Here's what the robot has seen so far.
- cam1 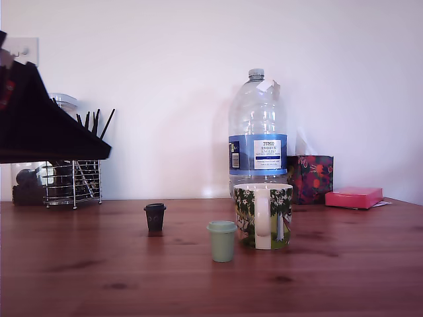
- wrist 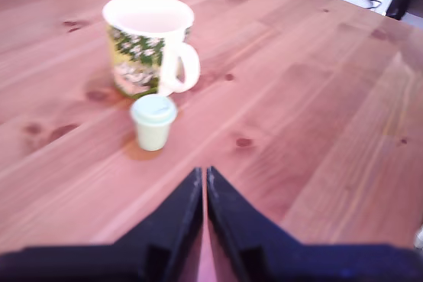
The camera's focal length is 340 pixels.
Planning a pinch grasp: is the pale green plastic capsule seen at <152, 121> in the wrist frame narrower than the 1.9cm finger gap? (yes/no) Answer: no
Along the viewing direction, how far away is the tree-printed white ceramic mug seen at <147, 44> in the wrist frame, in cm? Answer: 29.9cm
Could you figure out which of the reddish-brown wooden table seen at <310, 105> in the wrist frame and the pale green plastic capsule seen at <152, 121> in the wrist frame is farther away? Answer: the reddish-brown wooden table
